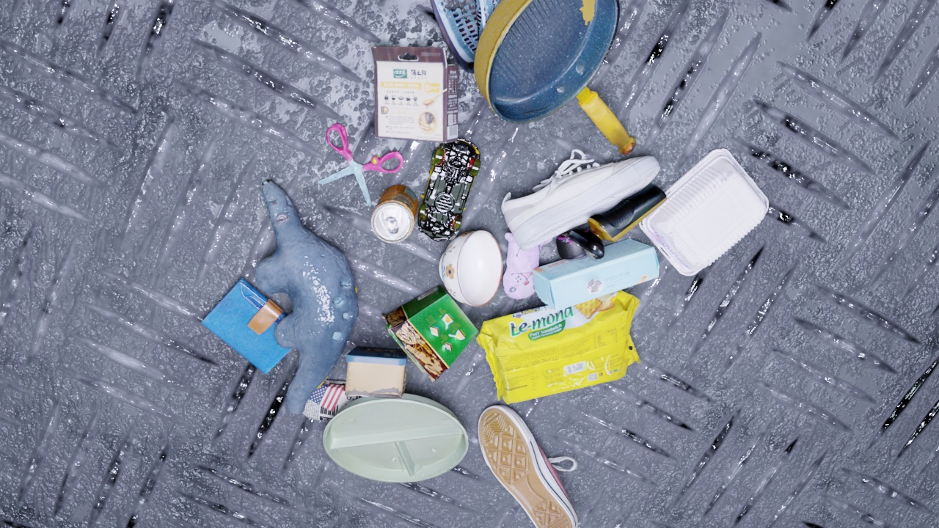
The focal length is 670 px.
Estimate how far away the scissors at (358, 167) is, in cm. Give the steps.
Edges: (326, 131), (402, 168)
Actual span across the view ≈ 12.4 cm
Span in the image = sqrt((402 - 326)^2 + (168 - 131)^2) = 85 px
Depth = focal length * actual span / span in the image = 670 * 12.4 / 85 = 97.7 cm
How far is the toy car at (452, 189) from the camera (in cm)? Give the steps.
Edges: (463, 139), (433, 239)
Actual span across the view ≈ 15.6 cm
Span in the image = sqrt((463 - 433)^2 + (239 - 139)^2) = 104 px
Depth = focal length * actual span / span in the image = 670 * 15.6 / 104 = 100.5 cm
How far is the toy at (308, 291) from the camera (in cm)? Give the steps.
Edges: (265, 180), (317, 387)
Actual span across the view ≈ 31.9 cm
Span in the image = sqrt((317 - 265)^2 + (387 - 180)^2) = 213 px
Depth = focal length * actual span / span in the image = 670 * 31.9 / 213 = 100.3 cm
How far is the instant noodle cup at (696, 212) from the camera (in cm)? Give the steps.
Edges: (659, 251), (749, 175)
Actual span across the view ≈ 17.8 cm
Span in the image = sqrt((749 - 659)^2 + (251 - 175)^2) = 118 px
Depth = focal length * actual span / span in the image = 670 * 17.8 / 118 = 101.1 cm
